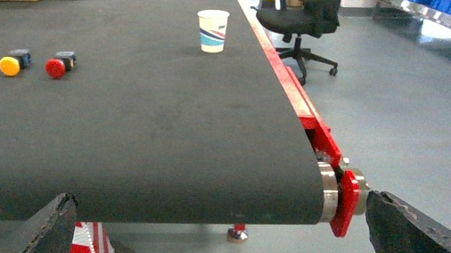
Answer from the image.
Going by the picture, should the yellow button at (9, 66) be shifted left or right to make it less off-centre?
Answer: right
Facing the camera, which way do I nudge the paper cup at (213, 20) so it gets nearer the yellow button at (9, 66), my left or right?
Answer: right
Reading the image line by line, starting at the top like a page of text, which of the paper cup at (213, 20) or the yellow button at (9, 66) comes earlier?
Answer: the paper cup
